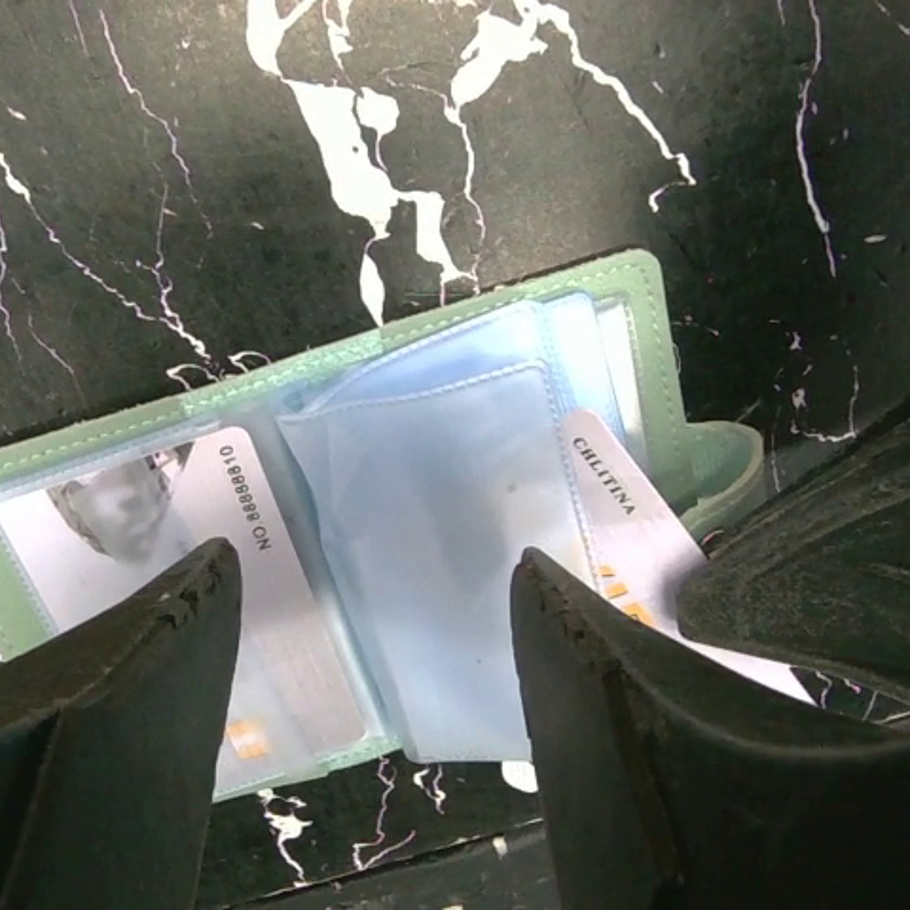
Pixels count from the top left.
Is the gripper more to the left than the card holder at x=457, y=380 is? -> Yes.
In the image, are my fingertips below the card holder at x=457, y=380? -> Yes.
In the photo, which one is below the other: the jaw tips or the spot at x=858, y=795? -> The spot at x=858, y=795.
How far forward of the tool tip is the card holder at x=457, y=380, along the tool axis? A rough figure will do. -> About 3 cm.
